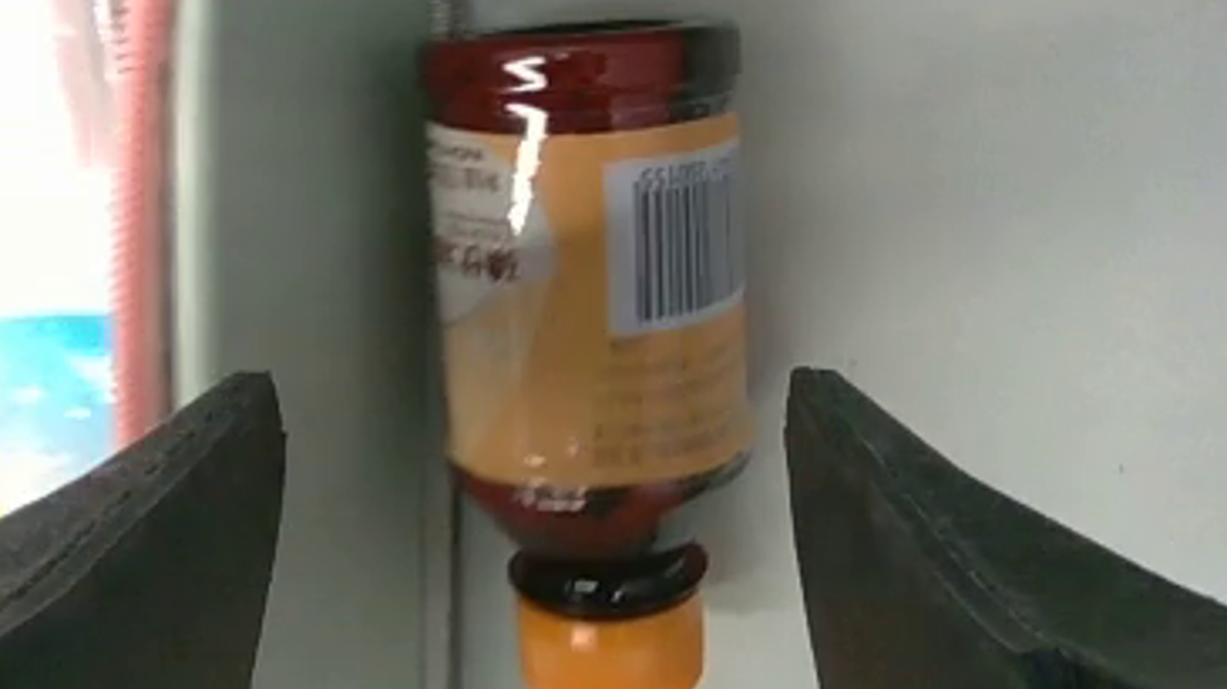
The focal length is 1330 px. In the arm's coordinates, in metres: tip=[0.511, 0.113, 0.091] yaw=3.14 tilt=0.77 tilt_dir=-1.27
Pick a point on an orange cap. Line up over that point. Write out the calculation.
Orange cap: at (586, 667)
Spot straight below the gripper: (595, 346)
Offset right in the picture ≈ -0.003 m
Offset up in the picture ≈ -0.048 m
Picture right, in the arm's axes = (cos(yaw), sin(yaw)) = (cos(3.14), sin(3.14)) = (-1.000, 0.002)
Picture up, in the arm's axes = (-sin(yaw), cos(yaw)) = (-0.002, -1.000)
Move = offset right * picture right + offset up * picture up = -0.003 * (-1.000, 0.002) + (-0.048) * (-0.002, -1.000) = (0.003, 0.048) m
New position = tip + move = (0.511, 0.113) + (0.003, 0.048) = (0.514, 0.161) m
Length of the move = sqrt(0.003^2 + 0.048^2) = 0.048 m
Already lined up (within 0.02 m)? 0.048 >= 0.02, so no
